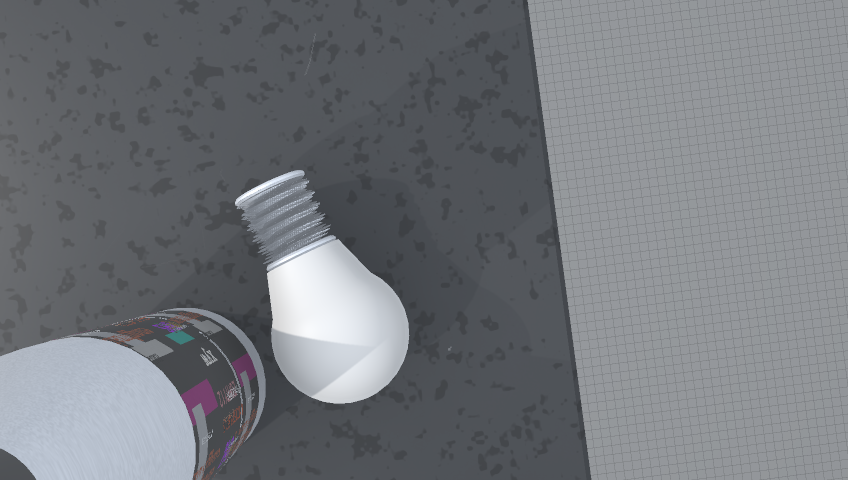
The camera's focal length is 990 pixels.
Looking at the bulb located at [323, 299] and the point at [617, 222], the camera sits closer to the bulb located at [323, 299].
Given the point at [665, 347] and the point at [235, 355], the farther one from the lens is the point at [665, 347].
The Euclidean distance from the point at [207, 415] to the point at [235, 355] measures 2 in.
